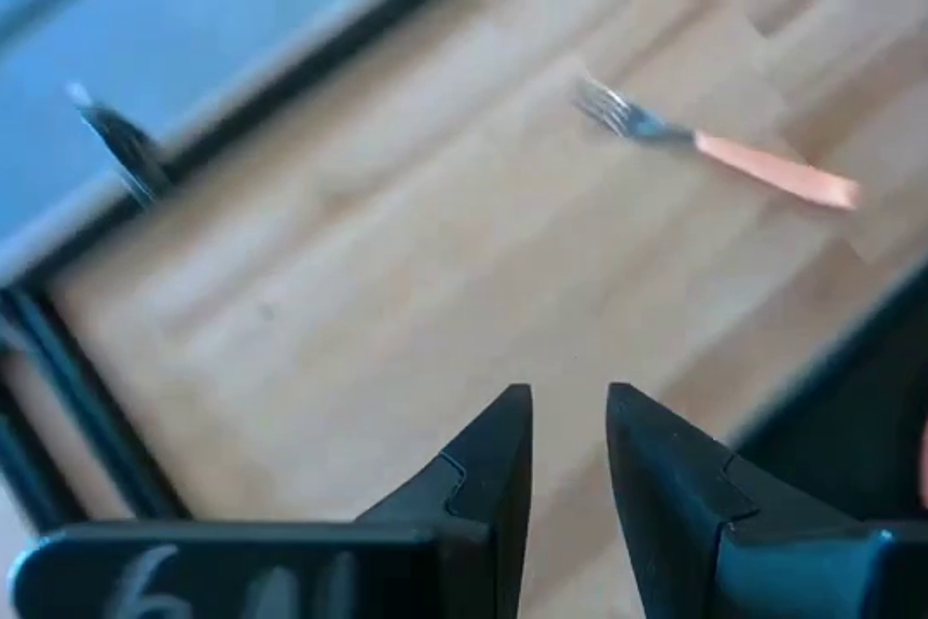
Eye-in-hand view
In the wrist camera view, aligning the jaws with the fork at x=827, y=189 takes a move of 192 mm right and 8 mm up.
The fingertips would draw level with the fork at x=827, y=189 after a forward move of 281 mm.
